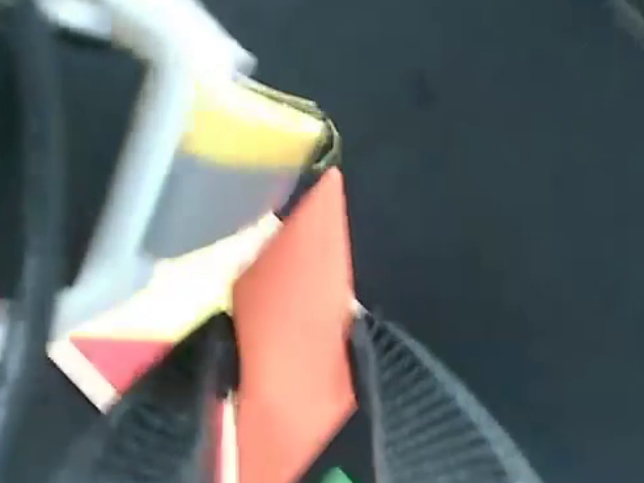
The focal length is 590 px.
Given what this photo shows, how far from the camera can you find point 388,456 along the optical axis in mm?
87

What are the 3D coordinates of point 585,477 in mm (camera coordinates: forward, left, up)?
(297, -137, -122)

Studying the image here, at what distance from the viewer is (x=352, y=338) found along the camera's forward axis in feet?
0.383

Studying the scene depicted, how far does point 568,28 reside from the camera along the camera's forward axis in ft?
1.248

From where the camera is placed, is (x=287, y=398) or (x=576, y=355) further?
(x=576, y=355)

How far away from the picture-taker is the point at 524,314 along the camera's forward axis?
1.034ft

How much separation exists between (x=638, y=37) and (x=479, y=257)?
20.7 cm

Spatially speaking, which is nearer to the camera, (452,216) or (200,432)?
(200,432)

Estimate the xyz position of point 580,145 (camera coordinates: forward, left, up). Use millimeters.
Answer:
(356, -158, 59)

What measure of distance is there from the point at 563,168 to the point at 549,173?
1.2 cm

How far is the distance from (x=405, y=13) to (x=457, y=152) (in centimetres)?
9.0

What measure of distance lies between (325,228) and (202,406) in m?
0.042

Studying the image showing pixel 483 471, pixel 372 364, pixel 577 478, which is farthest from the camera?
pixel 577 478

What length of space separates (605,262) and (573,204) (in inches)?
1.50

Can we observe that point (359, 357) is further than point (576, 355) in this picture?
No

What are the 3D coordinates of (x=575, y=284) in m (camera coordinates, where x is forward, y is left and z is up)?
(0.328, -0.144, -0.024)

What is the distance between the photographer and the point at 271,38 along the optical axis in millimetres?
327

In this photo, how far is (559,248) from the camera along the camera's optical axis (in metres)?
0.332

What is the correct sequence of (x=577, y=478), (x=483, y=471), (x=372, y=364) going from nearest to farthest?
(x=483, y=471) → (x=372, y=364) → (x=577, y=478)

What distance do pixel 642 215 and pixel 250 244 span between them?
0.239 meters

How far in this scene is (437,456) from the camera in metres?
0.086

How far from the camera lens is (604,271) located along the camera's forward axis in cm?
33.5

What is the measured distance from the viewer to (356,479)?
27.2 centimetres
